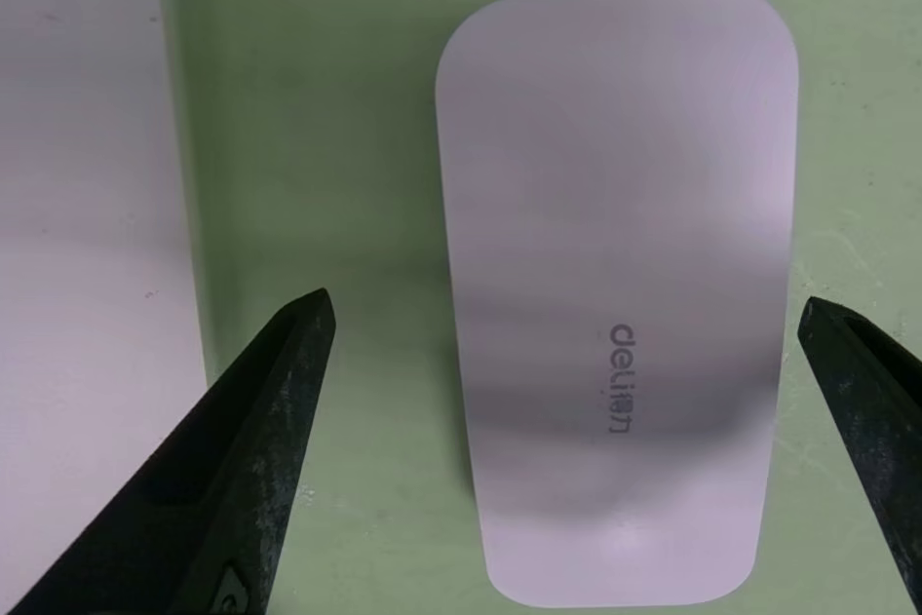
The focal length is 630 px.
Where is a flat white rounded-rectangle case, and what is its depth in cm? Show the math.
Pixel: (621, 290)
Opposite edges: (454, 306), (786, 289)
Apparent size = √((786 - 454)² + (306 - 289)²) = 332 px
Physical size ≈ 6.0 cm
Depth = focal length × physical size / apparent size = 630 × 6.0 / 332 = 11.4 cm
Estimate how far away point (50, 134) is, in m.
0.138
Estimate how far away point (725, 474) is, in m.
0.127
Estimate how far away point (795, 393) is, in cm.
15.3
